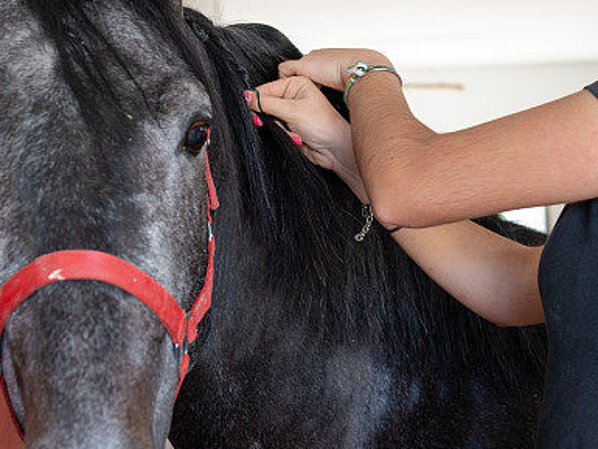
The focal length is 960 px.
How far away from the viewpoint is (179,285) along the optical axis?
3.85ft

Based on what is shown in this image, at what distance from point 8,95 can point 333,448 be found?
722 mm

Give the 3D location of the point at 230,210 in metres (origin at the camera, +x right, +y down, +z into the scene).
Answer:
(-0.10, -0.02, 1.44)

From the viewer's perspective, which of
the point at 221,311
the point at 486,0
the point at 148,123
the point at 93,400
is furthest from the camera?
the point at 486,0

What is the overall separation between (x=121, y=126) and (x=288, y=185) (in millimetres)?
419

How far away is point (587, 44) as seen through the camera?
13378 millimetres

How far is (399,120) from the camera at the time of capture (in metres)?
1.19

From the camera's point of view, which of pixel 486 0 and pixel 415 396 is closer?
pixel 415 396

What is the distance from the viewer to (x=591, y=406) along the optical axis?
106 cm

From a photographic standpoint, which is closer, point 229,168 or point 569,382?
point 569,382

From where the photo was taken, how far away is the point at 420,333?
5.14 feet

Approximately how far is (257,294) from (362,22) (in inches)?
429

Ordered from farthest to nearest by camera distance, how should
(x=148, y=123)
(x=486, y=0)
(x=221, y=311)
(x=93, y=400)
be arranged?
1. (x=486, y=0)
2. (x=221, y=311)
3. (x=148, y=123)
4. (x=93, y=400)

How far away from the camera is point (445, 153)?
1061mm

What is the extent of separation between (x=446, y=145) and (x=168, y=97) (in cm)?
38

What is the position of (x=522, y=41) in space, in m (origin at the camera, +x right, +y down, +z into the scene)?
(3.10, -2.54, 13.17)

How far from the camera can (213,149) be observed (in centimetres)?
141

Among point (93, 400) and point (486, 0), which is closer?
point (93, 400)

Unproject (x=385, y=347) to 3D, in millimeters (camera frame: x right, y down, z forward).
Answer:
(141, 198, 1553)

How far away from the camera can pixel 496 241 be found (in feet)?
4.88

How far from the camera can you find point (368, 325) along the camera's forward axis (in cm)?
155

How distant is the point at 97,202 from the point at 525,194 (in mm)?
482

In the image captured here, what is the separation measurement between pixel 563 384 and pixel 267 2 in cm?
1016
